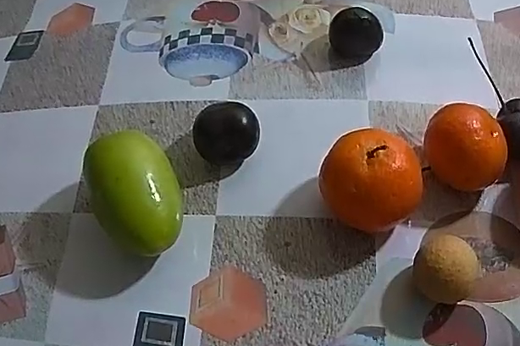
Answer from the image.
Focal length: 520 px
If the green fruit at x=129, y=175 should be pushed away from the matte dark round fruit at x=227, y=125, do the fingers go on its right or left side in the camera image? -> right
From which side of the photo should a sideways-moving cover start so that the matte dark round fruit at x=227, y=125 stays visible longer than the green fruit at x=129, y=175, left or right? -> left
